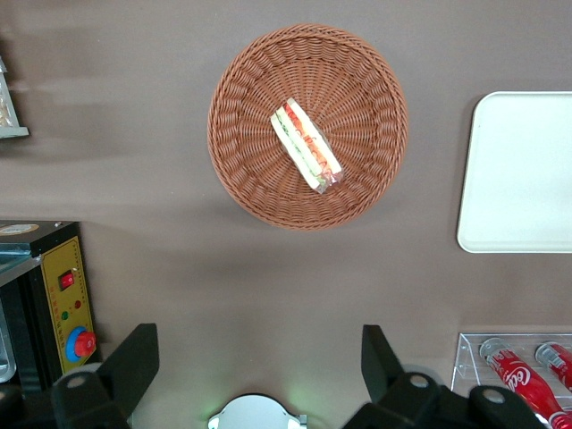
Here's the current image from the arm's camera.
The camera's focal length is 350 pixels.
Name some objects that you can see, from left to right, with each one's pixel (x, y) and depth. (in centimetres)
- black yellow toaster machine: [46, 323]; 52.2 cm
- wrapped sandwich: [310, 150]; 46.9 cm
- round wicker basket: [350, 92]; 52.8 cm
- clear plastic bin: [470, 370]; 68.0 cm
- white rectangular tray: [517, 197]; 58.1 cm
- red cola bottle: [519, 377]; 57.1 cm

